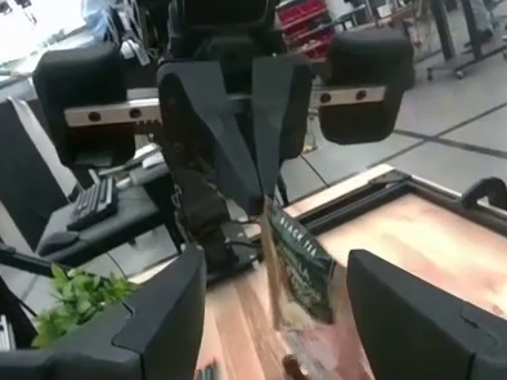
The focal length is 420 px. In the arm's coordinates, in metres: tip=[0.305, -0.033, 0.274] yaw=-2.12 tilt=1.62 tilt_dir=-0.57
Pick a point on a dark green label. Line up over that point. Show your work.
Dark green label: at (308, 264)
Where the gripper would land: below the picture
Error right in the picture ≈ 0.008 m
Error up in the picture ≈ 0.019 m
Picture right, in the arm's axes = (cos(yaw), sin(yaw)) = (cos(-2.12), sin(-2.12)) = (-0.522, -0.853)
Picture up, in the arm's axes = (-sin(yaw), cos(yaw)) = (0.853, -0.522)
Move = error right × picture right + error up × picture up = 0.008 × (-0.522, -0.853) + 0.019 × (0.853, -0.522) = (0.012, -0.017) m
New position = tip + move = (0.305, -0.033) + (0.012, -0.017) = (0.317, -0.050) m
Length of the move = √(0.012² + (-0.017)²) = 0.021 m
Already lined up (within 0.02 m)? 0.021 ≥ 0.02, so no
